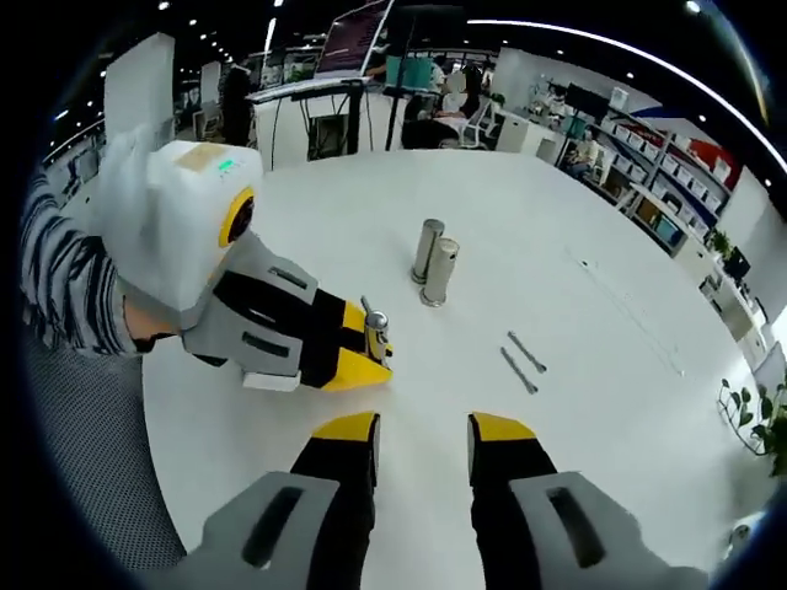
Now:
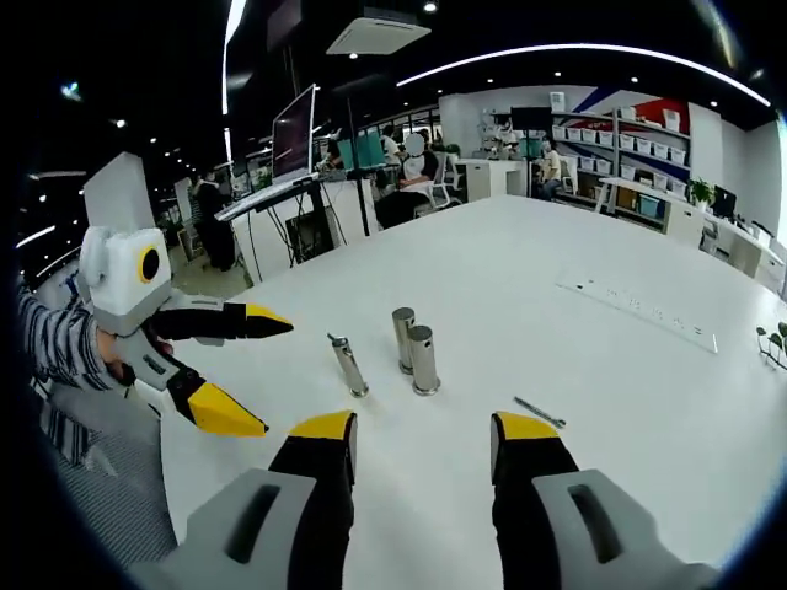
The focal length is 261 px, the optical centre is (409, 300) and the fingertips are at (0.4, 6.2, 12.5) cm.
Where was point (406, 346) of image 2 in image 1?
[426, 255]
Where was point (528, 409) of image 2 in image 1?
[518, 349]
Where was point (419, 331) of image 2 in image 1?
[448, 243]
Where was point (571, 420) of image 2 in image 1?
[550, 369]
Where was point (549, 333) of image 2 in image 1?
[548, 292]
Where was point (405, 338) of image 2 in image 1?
[427, 248]
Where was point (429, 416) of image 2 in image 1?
[431, 326]
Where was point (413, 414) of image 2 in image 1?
[417, 321]
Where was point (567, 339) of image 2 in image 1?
[563, 303]
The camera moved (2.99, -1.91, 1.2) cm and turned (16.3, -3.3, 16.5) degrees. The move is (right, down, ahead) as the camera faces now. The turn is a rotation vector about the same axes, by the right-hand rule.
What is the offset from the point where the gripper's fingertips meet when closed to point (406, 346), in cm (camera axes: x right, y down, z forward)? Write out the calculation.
In image 1: (426, 255)
Lens distortion: small
Corrected for the turn = (426, 255) rotated by (-16.3, 3.3, -16.5) degrees = (438, 324)
Shift in x = 438 − 406 = 32 px
Pixels from centre = 438 − 409 = 29 px
Depth = (focal length × move right − pixels from centre × move ahead) / shift = (261 × 2.99 − 29 × 1.2) / 32 = (780.39 − 34.8) / 32 = 745.59 / 32 = 23.3 cm
Right of the camera = (x − centre x) × depth / focal length = (406 − 409) × 23.3 / 261 = -0.3 cm
Down from the camera = (y − centre y) × depth / focal length = (346 − 300) × 23.3 / 261 = 4.1 cm
Offset = (right, down, depth) − fingertips = (-0.3, 4.1, 23.3) − (0.4, 6.2, 12.5) = (-0.7, -2.1, 10.8) cm
Between the fingers? no
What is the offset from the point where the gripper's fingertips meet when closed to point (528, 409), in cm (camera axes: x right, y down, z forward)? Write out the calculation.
In image 1: (518, 349)
Lens distortion: too large to triangulate
Depth ≈ 18.9 cm
Right of the camera ≈ 9.9 cm
Down from the camera ≈ 9.1 cm
Offset = (right, down, depth) − fingertips = (9.9, 9.1, 18.9) − (0.4, 6.2, 12.5) = (9.5, 2.9, 6.4) cm
Between the fingers? no
